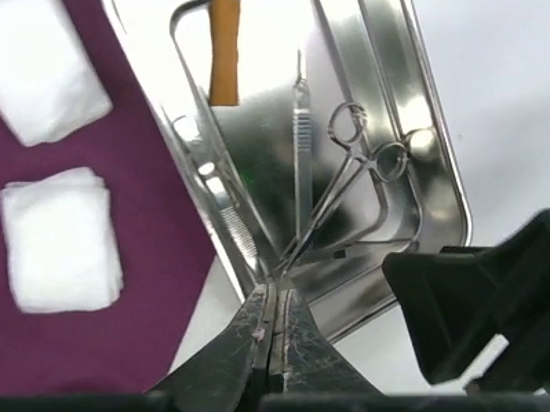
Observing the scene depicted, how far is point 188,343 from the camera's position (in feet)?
1.093

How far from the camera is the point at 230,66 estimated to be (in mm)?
313

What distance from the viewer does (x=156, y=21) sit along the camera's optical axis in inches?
11.80

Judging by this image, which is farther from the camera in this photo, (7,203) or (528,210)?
(528,210)

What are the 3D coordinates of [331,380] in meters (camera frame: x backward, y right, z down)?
(-0.080, 0.009, 0.027)

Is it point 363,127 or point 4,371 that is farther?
point 363,127

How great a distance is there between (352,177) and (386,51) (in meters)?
0.081

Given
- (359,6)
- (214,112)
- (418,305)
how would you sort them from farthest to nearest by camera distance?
1. (359,6)
2. (214,112)
3. (418,305)

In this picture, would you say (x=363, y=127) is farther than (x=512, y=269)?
Yes

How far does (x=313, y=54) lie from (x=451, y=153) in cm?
10.4

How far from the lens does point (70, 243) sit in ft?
0.944

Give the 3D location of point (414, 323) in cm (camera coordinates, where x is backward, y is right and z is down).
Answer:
(-26.9, 7.1, 6.0)

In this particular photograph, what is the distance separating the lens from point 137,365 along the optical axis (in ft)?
1.056

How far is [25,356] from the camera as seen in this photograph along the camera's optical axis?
30.0 cm

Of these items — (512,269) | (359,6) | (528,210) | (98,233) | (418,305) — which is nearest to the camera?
(512,269)

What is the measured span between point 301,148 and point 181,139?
75 millimetres

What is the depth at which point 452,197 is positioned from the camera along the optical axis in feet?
1.112

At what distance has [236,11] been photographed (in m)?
0.311

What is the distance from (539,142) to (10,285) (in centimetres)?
37.7

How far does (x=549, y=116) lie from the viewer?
0.409m

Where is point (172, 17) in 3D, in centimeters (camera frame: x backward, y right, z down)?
(-30.3, -5.5, -10.3)

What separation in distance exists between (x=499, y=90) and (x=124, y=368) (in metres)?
0.319

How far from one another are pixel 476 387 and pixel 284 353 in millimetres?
171
